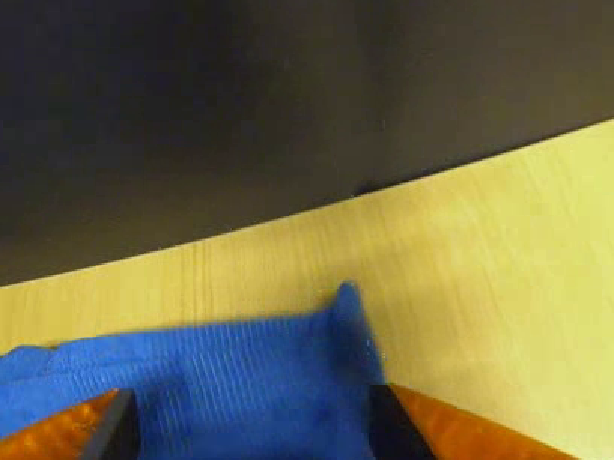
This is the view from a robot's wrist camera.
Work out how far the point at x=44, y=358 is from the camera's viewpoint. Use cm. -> Estimated at 25.7 centimetres.
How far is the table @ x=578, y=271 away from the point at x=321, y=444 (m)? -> Around 0.164 metres.
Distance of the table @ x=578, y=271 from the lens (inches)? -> About 9.1 inches.
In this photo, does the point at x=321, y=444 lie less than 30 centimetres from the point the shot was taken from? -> yes
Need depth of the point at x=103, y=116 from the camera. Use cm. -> That's 16.6 centimetres.
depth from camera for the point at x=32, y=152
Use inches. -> Approximately 6.9 inches.
